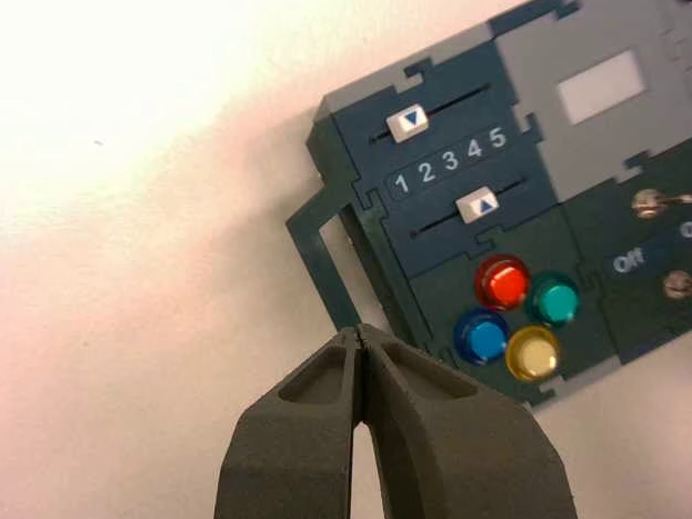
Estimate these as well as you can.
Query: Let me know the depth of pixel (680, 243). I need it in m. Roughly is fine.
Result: 0.29 m
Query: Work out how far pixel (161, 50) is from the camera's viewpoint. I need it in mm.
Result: 317 mm
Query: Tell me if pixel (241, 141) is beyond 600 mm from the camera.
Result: no
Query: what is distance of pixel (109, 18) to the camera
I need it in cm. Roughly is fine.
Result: 31 cm
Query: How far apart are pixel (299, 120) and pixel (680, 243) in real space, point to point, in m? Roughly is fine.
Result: 0.25 m
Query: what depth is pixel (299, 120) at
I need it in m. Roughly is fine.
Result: 0.34 m
